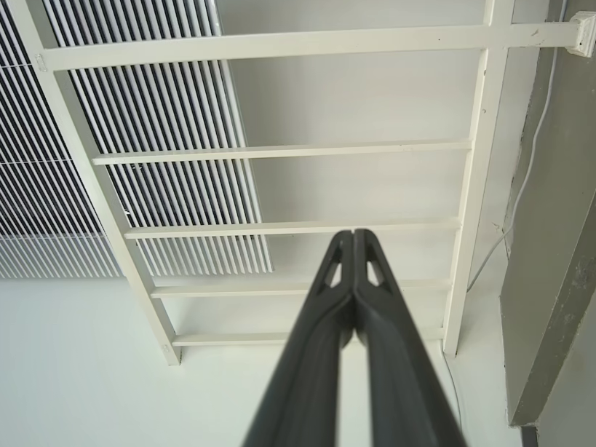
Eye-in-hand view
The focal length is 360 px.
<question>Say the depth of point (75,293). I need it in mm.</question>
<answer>It's about 1309 mm away.</answer>
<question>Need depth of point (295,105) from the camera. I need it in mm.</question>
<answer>Approximately 943 mm.</answer>
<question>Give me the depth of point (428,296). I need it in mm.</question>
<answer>1043 mm, roughly.</answer>
